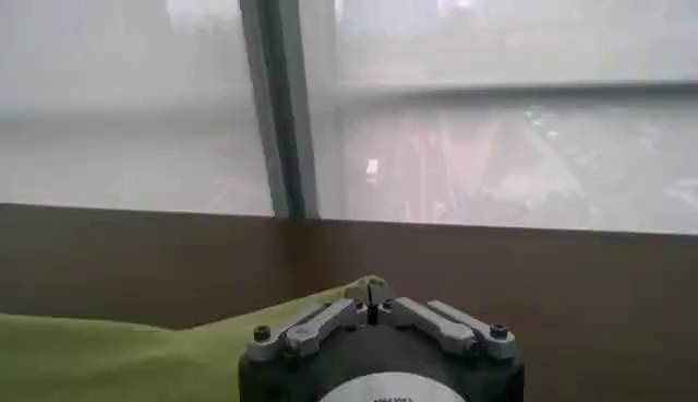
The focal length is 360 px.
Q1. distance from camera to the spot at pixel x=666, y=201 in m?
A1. 0.620 metres

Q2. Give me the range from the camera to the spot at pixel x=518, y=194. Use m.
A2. 0.662 metres

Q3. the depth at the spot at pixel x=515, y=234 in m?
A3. 0.481 metres

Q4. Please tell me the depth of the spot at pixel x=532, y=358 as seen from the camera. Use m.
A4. 0.302 metres

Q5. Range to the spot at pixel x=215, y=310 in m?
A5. 0.380 metres

